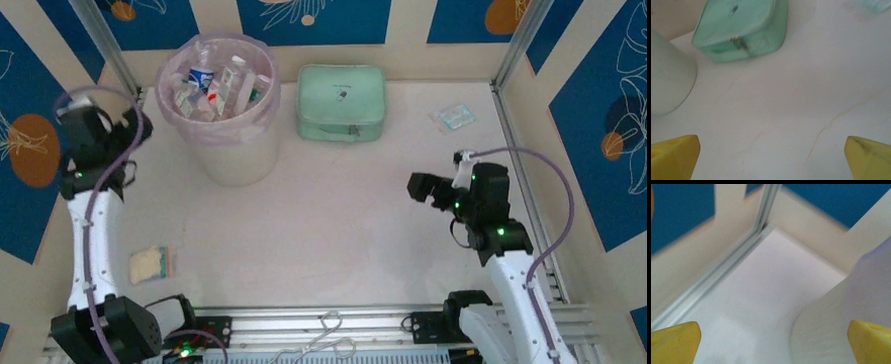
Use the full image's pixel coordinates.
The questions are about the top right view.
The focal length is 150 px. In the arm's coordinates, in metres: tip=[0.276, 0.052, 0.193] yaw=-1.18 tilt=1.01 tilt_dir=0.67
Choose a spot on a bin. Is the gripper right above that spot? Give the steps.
Bin: pixel (668, 78)
Where the gripper would land: (816, 157)
Error right in the picture ≈ -0.351 m
Error up in the picture ≈ 0.192 m
Picture right, in the arm's axes = (cos(yaw), sin(yaw)) = (cos(-1.18), sin(-1.18)) = (0.381, -0.925)
Picture up, in the arm's axes = (-sin(yaw), cos(yaw)) = (0.925, 0.381)
Move = error right · picture right + error up · picture up = -0.351 · (0.381, -0.925) + 0.192 · (0.925, 0.381) = (0.044, 0.398) m
Goal = tip + move = (0.276, 0.052) + (0.044, 0.398) = (0.320, 0.450) m
Length of the move = √(0.044² + 0.398²) = 0.400 m
Lined up (within 0.02 m)? 0.400 ≥ 0.02, so no
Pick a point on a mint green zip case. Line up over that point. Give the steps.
Mint green zip case: pixel (745, 22)
Where the gripper would land: (816, 157)
Error right in the picture ≈ -0.111 m
Error up in the picture ≈ 0.282 m
Picture right, in the arm's axes = (cos(yaw), sin(yaw)) = (cos(-1.18), sin(-1.18)) = (0.381, -0.925)
Picture up, in the arm's axes = (-sin(yaw), cos(yaw)) = (0.925, 0.381)
Move = error right · picture right + error up · picture up = -0.111 · (0.381, -0.925) + 0.282 · (0.925, 0.381) = (0.219, 0.210) m
Goal = tip + move = (0.276, 0.052) + (0.219, 0.210) = (0.495, 0.262) m
Length of the move = √(0.219² + 0.210²) = 0.303 m
Lined up before the move (within 0.02 m)? 0.303 ≥ 0.02, so no
